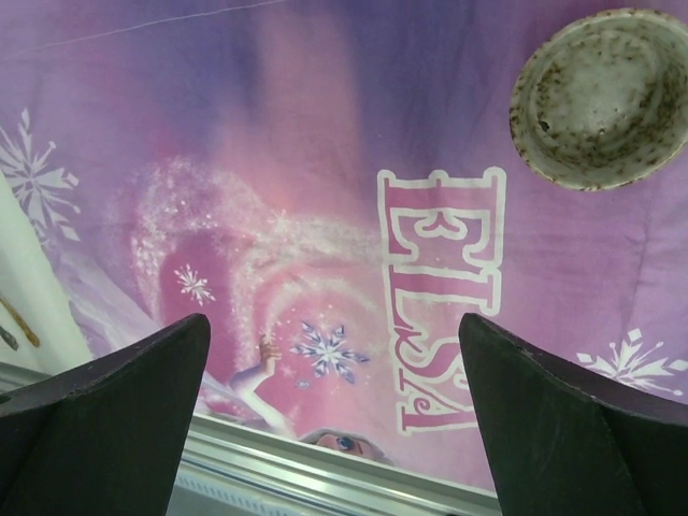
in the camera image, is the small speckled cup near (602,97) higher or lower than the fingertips higher
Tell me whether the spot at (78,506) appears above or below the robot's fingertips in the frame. below
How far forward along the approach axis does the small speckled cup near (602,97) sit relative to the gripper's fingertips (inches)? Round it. 4 inches
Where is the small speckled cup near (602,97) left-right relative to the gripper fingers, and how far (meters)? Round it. 0.13 meters to the right
